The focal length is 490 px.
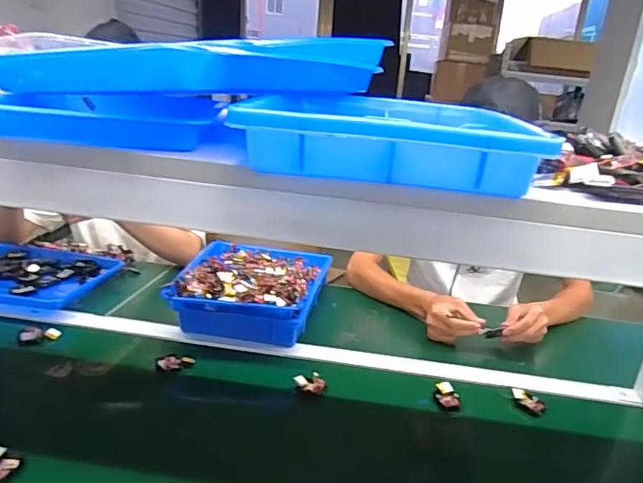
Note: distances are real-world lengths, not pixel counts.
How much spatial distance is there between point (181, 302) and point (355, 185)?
0.588m

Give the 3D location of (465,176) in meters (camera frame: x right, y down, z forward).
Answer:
(0.098, -0.043, 0.328)

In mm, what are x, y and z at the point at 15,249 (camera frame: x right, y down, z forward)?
(-672, 19, 1134)

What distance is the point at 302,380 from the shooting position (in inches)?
30.59

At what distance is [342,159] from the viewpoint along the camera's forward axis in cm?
33.4

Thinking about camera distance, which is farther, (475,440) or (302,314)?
(475,440)

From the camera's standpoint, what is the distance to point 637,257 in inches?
13.92

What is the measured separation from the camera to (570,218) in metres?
0.342

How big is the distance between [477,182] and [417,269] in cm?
90.6

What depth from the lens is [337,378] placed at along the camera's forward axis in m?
0.798

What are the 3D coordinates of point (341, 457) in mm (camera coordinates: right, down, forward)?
(46, 471, 1049)

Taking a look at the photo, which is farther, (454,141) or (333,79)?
(333,79)

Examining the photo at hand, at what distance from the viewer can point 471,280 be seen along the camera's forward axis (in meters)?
1.154

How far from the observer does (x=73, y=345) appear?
95.8 cm

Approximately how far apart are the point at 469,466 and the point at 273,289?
66.0 cm

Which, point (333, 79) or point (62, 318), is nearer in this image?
point (333, 79)

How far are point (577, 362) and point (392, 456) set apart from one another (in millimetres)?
461

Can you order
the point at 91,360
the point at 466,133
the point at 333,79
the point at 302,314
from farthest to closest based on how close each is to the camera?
the point at 91,360 → the point at 302,314 → the point at 333,79 → the point at 466,133

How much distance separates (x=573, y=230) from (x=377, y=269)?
0.744m

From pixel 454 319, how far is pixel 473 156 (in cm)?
61.3

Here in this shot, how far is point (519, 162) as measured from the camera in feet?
1.037

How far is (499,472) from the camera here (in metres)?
1.054

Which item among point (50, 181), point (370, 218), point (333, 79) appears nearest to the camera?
point (370, 218)
